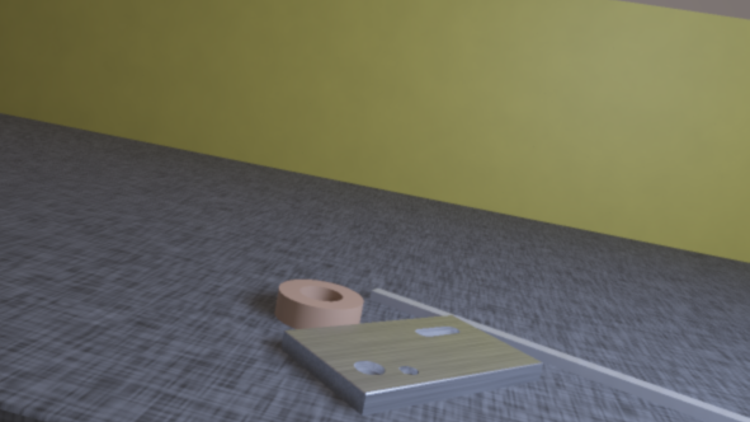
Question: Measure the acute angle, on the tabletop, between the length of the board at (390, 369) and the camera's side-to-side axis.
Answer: 39 deg

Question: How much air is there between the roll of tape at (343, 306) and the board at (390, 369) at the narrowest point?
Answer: 1.0 cm

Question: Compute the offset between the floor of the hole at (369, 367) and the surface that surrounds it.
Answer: 0.5 cm

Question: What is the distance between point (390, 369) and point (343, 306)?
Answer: 8.2 cm

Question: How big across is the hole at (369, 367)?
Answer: 1.8 cm

